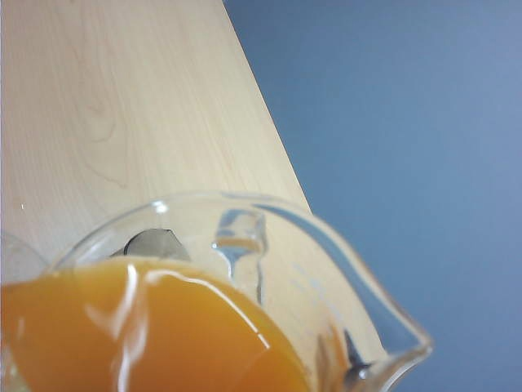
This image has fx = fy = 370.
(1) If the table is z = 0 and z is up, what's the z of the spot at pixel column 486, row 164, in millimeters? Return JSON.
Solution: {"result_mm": 278}
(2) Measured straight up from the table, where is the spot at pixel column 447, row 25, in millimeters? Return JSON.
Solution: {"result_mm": 331}
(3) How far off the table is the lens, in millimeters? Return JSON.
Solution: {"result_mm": 307}
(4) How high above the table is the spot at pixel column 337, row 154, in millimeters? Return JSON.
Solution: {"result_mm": 91}
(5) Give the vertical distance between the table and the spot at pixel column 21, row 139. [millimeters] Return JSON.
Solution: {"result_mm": 0}
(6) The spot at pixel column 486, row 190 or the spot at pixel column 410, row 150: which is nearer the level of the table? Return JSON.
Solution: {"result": "spot at pixel column 410, row 150"}
